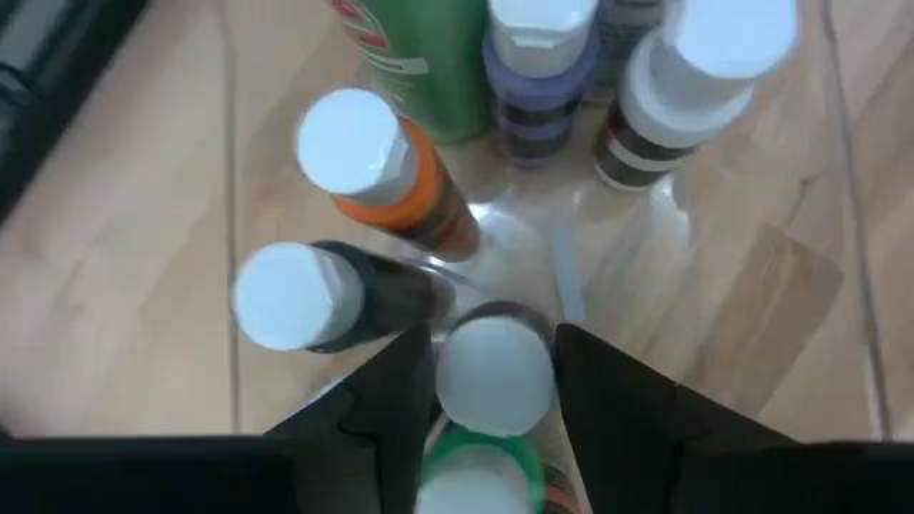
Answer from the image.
- If you stood beside the camera facing the same way as the lens, which side is the white cap located at (300,290) on, right or left? Return JSON.
- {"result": "left"}
- Tap the brown paint bottle located at (369,162) on its side nearest the white bottle located at (724,40). Does it scoot right or left as the camera sees it? Return JSON.
- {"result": "left"}
- If this photo were flipped vertically, top to bottom, would the white cap located at (300,290) be on the left or right side of the white bottle located at (724,40)? Return JSON.
- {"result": "left"}
